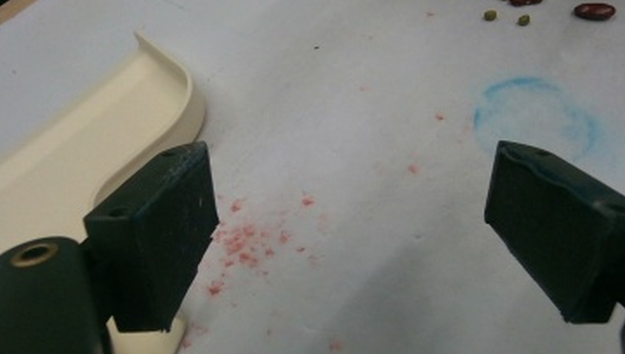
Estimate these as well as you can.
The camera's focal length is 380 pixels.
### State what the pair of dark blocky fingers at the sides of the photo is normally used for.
They are normally used for gripping and holding objects.

### I'd like the distance from the camera to the dustpan at pixel (x=59, y=163).
about 21.3 cm

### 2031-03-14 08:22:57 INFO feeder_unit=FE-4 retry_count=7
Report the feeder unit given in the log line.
FE-4

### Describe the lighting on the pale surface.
The lighting is soft and rather dim, with faint, blurry shadows on the surface.

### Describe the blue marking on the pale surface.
It is a faint, smudged ring shape.

### What is the distance between the camera and pixel (x=264, y=6)?
about 24.6 cm

